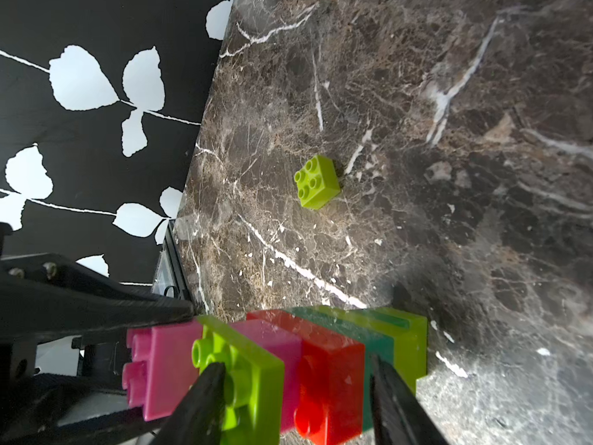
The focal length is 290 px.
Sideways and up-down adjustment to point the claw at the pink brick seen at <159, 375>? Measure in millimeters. 55 millimeters to the left, 19 millimeters down.
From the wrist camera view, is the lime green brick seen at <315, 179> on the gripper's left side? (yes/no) No.
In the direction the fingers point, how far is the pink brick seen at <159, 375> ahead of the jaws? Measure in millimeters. 12 millimeters.
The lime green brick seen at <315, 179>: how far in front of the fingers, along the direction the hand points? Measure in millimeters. 159 millimeters.
